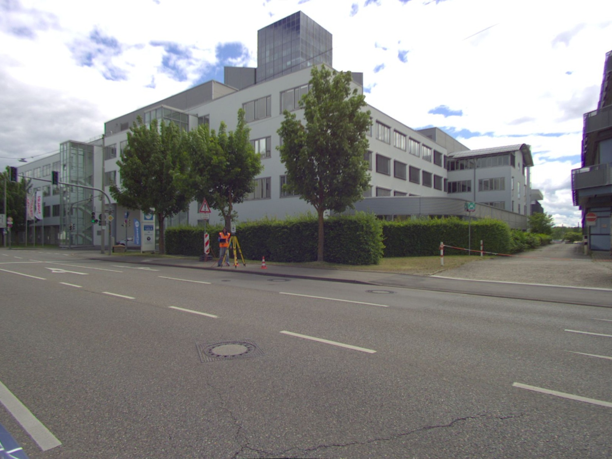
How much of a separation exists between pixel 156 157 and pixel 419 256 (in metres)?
18.2

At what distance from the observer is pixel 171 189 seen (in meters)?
24.7

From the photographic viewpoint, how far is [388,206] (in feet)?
97.1

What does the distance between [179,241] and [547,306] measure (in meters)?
27.0

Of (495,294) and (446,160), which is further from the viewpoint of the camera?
(446,160)

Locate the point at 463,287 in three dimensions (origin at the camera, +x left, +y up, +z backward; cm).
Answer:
(-451, -161, -1120)

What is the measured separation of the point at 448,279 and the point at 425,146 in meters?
46.5

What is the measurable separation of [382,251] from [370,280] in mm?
5520

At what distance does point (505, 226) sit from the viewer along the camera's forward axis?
1009 inches

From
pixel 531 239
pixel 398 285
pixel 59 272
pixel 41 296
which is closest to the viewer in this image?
pixel 41 296

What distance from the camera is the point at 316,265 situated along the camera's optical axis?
16.9 meters

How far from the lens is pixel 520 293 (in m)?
10.2

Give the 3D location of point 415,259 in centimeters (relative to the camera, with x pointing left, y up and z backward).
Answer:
(-611, -161, -2175)

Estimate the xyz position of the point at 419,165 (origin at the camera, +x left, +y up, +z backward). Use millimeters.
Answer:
(-15669, 8611, -53761)

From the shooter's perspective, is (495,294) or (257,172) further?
(257,172)

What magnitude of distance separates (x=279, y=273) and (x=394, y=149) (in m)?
36.2

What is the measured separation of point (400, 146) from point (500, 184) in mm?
26583

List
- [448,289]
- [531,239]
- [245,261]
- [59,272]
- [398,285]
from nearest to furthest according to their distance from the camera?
[448,289], [398,285], [59,272], [245,261], [531,239]

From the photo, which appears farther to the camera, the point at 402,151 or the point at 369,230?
the point at 402,151

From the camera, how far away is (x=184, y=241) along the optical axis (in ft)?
99.5

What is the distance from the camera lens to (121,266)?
19012 mm

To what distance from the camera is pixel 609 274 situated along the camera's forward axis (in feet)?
43.5

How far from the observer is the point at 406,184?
49.7 metres
